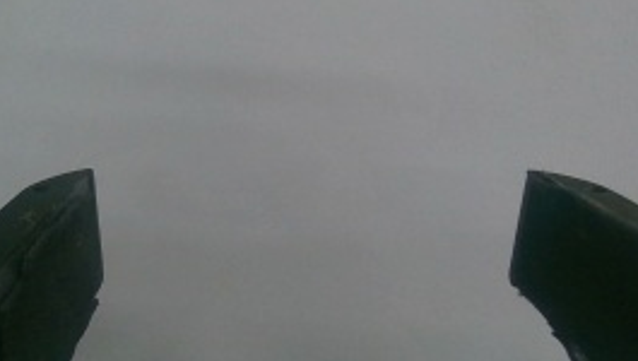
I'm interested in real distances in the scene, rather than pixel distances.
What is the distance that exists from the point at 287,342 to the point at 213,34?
0.105 meters

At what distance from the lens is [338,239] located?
0.478ft

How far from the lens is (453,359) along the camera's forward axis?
0.135 m

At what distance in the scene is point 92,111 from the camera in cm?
15.0

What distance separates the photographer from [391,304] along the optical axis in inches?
5.47

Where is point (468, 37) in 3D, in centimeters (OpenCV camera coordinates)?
(5.3, -5.2, 19.8)

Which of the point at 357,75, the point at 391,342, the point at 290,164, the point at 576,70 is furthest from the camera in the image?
the point at 576,70

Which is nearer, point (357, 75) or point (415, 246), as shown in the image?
point (415, 246)

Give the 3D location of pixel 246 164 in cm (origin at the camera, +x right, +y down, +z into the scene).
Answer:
(-2.1, -0.5, 15.2)

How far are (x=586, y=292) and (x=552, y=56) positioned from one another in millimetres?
137

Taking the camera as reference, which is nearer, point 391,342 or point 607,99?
point 391,342

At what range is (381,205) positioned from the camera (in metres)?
0.154

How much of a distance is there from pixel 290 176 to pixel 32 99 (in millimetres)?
81

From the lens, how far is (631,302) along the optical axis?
79 mm

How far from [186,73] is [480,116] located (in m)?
0.097

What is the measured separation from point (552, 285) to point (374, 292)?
0.054m

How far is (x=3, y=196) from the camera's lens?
13.1 centimetres

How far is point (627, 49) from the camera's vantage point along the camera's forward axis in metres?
0.212

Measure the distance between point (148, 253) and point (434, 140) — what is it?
94mm

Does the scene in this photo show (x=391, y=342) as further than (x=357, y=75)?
No

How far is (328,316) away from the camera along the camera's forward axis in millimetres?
134

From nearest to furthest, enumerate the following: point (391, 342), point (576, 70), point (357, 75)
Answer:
point (391, 342) < point (357, 75) < point (576, 70)

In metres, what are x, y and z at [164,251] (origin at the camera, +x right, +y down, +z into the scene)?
(-0.041, 0.019, 0.134)
